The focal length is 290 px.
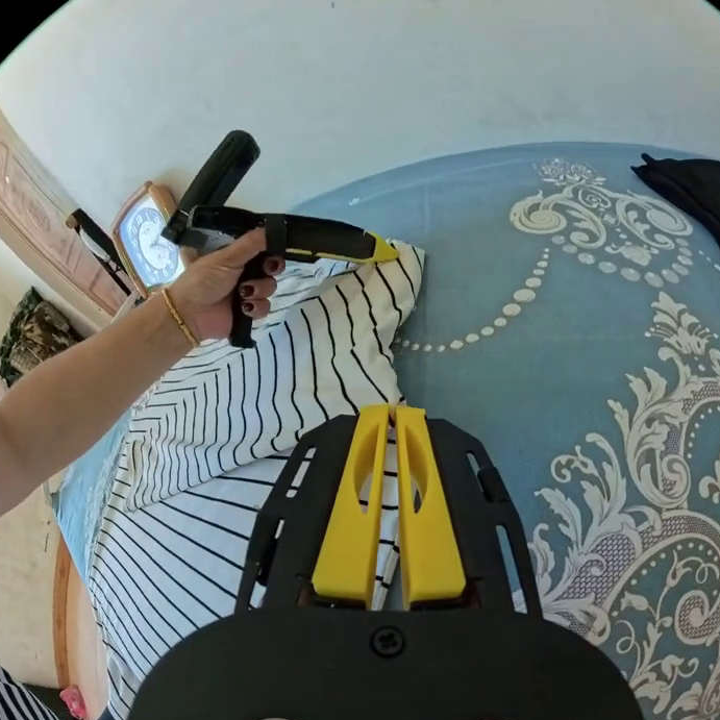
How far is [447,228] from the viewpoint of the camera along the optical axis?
397mm

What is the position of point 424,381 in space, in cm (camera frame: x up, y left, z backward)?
(-1.9, -5.8, -25.6)

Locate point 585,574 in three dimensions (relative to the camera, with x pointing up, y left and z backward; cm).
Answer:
(-12.5, -13.8, -10.9)

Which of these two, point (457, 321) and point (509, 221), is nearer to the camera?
point (457, 321)

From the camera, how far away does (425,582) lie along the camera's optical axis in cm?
5.1

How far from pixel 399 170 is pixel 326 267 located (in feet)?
1.351

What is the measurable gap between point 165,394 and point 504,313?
584mm

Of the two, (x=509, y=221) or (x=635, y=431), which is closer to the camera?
(x=635, y=431)

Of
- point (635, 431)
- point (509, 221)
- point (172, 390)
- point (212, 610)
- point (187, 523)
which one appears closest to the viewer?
point (635, 431)

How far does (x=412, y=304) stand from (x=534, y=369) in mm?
146

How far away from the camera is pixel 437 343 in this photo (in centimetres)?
27.7

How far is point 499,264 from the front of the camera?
0.307 meters

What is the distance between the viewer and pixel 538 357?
0.217m

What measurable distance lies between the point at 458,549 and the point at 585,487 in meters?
0.154

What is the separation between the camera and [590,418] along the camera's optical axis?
6.55 inches

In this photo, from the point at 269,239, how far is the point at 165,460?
0.365 m

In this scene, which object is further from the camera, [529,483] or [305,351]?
[305,351]

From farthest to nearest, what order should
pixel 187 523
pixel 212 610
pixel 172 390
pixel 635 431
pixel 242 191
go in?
1. pixel 242 191
2. pixel 172 390
3. pixel 187 523
4. pixel 212 610
5. pixel 635 431

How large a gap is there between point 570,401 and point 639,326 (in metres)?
0.110

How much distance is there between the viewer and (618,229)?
0.262 m

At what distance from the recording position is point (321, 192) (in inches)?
30.88

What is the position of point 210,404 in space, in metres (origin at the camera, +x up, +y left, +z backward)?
(-0.057, 0.217, -0.392)

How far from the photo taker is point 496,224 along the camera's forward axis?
35.8cm
